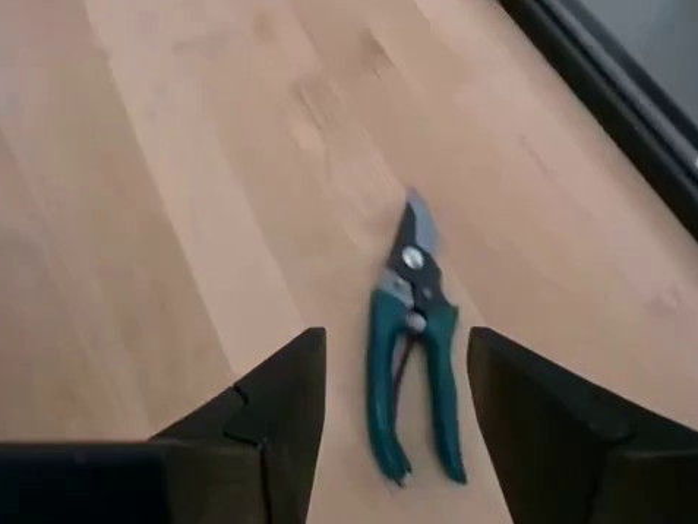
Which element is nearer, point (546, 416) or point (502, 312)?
point (546, 416)

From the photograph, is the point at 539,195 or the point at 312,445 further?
the point at 539,195

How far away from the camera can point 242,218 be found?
0.296m

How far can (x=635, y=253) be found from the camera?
0.303 meters

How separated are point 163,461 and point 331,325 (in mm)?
237

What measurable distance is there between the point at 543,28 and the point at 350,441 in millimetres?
334

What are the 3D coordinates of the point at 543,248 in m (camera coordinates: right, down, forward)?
(0.125, -0.009, 0.301)

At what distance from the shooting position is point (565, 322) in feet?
0.923

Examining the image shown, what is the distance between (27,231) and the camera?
0.282 metres

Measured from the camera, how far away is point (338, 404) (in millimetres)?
254

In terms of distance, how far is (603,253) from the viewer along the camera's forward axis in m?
0.301

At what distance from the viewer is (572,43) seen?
35.5 cm

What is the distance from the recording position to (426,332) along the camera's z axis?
10.16 inches

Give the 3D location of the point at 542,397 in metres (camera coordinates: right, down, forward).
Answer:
(0.029, 0.020, 0.069)

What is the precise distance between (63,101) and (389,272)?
0.256 meters

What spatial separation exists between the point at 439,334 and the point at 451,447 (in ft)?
0.190

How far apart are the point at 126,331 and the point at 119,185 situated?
99mm

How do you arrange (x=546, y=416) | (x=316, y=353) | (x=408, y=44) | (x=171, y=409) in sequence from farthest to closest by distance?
(x=408, y=44)
(x=171, y=409)
(x=316, y=353)
(x=546, y=416)

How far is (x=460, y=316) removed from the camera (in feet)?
0.915

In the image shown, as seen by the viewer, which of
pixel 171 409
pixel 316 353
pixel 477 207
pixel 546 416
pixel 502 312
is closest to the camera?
pixel 546 416

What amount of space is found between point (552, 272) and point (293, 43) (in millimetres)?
253

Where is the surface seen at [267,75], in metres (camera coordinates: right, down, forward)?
(-0.060, -0.137, 0.346)
